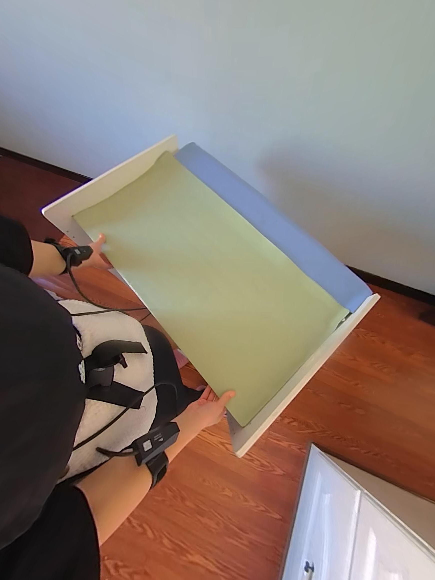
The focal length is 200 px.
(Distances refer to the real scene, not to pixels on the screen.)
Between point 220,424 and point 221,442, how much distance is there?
0.275 ft

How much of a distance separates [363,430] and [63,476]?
1.363m

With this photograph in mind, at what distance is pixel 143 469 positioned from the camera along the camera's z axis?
0.976 feet

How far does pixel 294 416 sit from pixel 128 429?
1009 millimetres

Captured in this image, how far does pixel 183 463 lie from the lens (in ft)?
3.295

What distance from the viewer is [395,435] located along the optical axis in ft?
3.523

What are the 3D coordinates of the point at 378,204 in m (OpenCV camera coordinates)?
(0.897, -0.479, 1.120)

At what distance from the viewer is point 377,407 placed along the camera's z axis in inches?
44.28

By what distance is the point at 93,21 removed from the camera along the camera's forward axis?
0.713 metres

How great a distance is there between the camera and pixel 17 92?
101.5 centimetres

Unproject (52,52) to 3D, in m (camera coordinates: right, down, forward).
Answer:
(-0.706, -1.013, 0.856)

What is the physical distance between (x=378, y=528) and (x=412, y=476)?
533 millimetres

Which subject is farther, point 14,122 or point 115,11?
point 14,122

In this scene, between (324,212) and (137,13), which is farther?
(324,212)

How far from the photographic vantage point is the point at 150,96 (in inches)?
34.55

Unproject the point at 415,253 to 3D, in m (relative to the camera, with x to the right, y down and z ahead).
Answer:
(1.218, -0.226, 1.231)

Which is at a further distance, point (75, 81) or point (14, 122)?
point (14, 122)

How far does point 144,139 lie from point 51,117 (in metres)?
0.522

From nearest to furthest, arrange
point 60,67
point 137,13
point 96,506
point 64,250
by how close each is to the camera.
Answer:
point 96,506, point 64,250, point 137,13, point 60,67

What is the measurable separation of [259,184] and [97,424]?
110.9 cm

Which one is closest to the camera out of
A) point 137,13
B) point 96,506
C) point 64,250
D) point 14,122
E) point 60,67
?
point 96,506

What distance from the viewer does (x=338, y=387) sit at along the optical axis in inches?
45.43

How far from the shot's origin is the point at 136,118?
1023 mm
